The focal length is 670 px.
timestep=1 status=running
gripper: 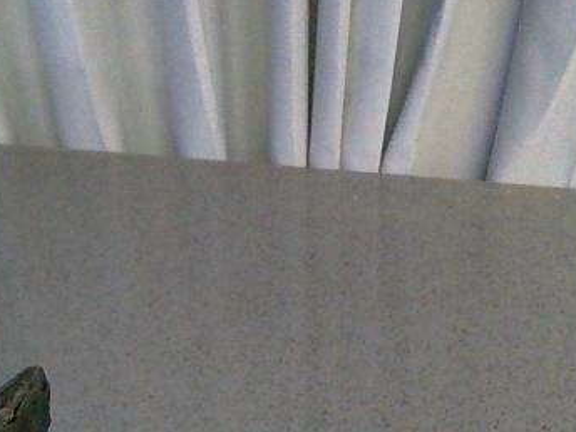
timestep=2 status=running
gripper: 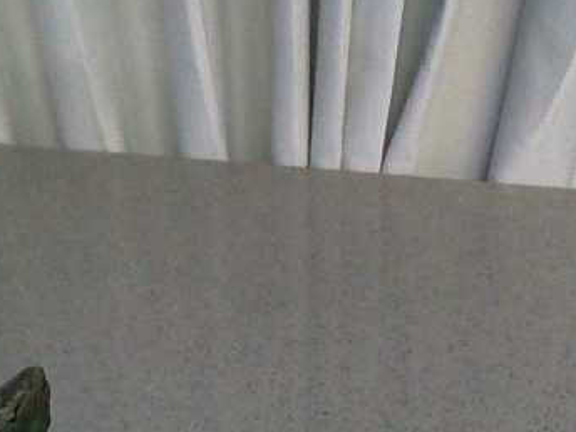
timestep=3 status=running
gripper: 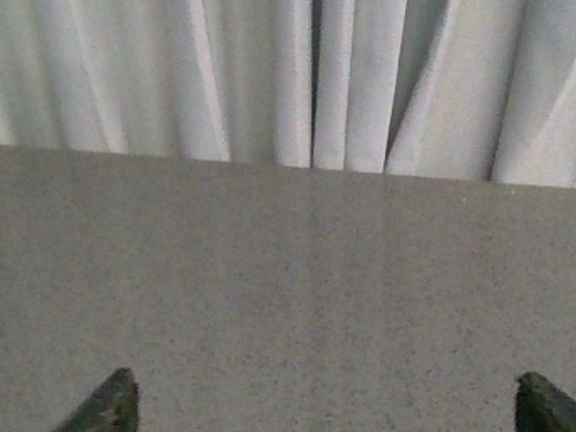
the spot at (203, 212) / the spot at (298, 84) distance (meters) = 0.15
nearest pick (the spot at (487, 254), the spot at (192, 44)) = spot at (487, 254)
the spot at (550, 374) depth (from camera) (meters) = 0.42
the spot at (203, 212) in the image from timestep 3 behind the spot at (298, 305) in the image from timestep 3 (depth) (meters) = 0.13
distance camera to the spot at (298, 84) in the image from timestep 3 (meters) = 0.64
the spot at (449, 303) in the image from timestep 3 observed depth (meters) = 0.49
